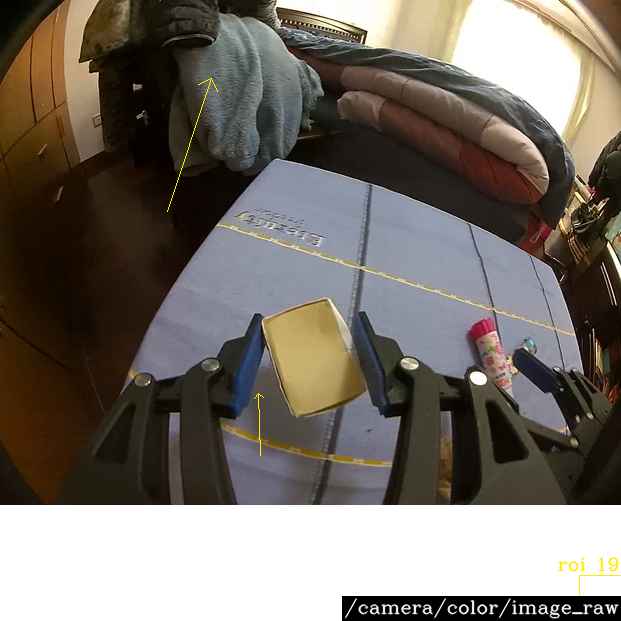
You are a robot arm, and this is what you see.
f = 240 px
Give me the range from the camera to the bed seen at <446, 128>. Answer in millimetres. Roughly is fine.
406 mm from the camera.

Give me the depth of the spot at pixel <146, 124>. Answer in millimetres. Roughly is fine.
It's about 690 mm away.

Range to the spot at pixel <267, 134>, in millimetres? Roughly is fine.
I'd say 424 mm.

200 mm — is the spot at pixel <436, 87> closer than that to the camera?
No.

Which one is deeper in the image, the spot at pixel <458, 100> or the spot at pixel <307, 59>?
The spot at pixel <307, 59> is the farther one.

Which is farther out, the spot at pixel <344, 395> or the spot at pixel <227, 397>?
The more distant is the spot at pixel <344, 395>.

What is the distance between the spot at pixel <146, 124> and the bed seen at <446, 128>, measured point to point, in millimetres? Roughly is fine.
Approximately 1046 mm.

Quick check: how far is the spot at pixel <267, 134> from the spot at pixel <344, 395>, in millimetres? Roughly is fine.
About 464 mm apart.

